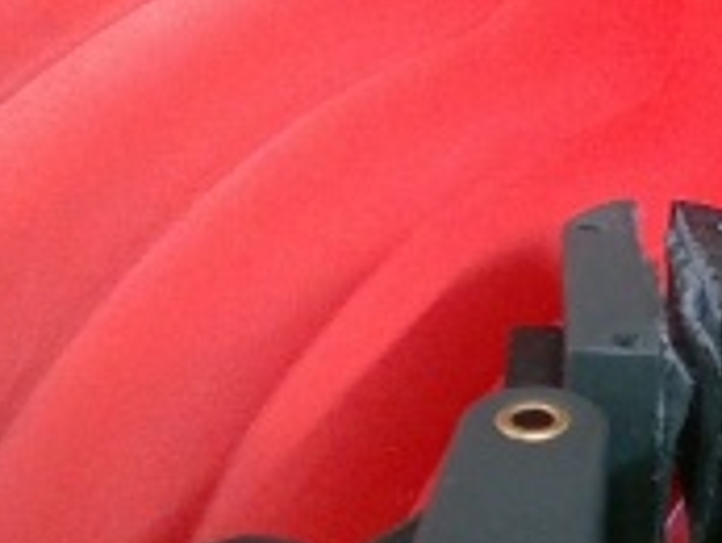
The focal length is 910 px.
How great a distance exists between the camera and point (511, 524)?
0.199ft

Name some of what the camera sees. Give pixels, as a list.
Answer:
- red lid (198, 185)

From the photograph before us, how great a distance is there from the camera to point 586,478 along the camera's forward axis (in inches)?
2.52

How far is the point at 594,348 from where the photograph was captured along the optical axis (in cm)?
7.5

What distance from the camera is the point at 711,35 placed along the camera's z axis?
0.456 ft

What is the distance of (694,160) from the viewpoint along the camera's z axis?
0.428ft

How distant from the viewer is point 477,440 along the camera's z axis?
70 millimetres
